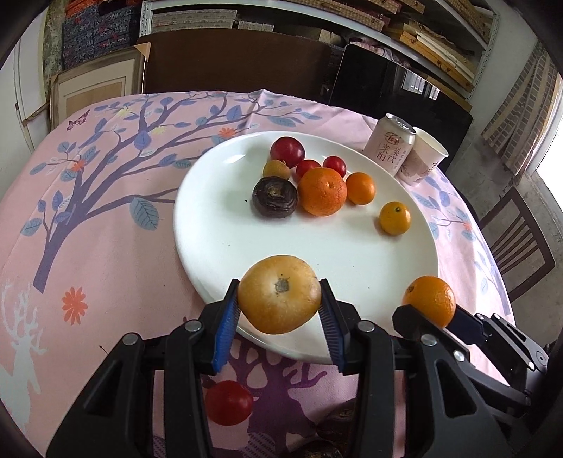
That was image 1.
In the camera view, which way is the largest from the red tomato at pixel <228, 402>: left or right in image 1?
right
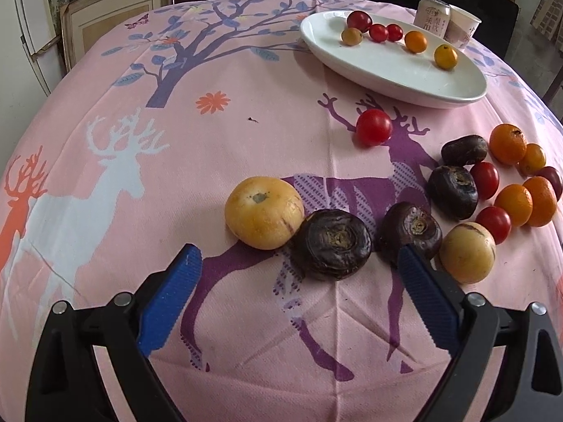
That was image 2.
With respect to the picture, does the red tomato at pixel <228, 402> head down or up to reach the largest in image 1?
up
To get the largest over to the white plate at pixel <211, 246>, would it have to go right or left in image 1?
left
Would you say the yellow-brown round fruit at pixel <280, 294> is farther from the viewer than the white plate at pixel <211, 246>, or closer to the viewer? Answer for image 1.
closer
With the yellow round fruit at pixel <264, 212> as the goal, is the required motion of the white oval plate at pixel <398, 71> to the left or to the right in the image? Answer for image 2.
left
